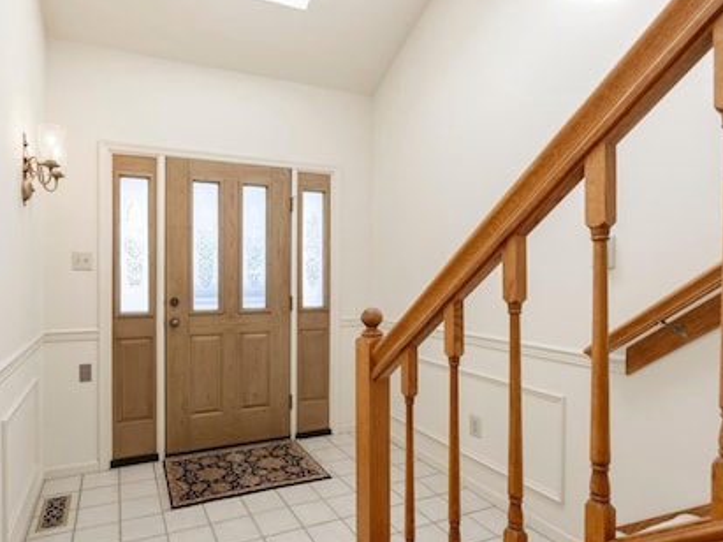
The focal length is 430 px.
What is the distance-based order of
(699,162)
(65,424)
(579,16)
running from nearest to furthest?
(699,162) → (579,16) → (65,424)

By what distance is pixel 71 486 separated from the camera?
7.72ft

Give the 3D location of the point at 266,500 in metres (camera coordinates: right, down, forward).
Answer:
(-0.54, 1.27, 2.33)

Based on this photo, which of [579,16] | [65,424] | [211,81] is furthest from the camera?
[211,81]

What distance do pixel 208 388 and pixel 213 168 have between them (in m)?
1.55

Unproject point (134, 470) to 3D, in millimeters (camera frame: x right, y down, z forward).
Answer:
(-1467, 1281, 2601)

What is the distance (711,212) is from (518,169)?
2.80ft

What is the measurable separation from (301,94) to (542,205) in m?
2.89

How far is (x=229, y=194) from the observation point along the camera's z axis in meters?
3.00

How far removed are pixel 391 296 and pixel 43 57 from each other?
8.99ft

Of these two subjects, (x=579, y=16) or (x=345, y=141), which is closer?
(x=579, y=16)

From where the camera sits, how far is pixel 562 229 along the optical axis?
7.04 feet

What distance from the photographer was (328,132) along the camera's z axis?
3.40 meters

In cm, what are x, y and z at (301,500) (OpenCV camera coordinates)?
(-35, 127, 236)

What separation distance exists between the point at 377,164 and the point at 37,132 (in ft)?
7.58

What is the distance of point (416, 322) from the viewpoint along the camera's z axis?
3.43 feet

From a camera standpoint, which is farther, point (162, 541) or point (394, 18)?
point (394, 18)

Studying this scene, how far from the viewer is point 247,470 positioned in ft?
8.73

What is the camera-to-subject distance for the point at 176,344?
9.31ft

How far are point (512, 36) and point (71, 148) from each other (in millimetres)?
2630

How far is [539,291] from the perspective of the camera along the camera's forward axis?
2.24 metres

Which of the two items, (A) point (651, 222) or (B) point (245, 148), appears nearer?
(A) point (651, 222)

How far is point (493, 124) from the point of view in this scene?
2490 mm
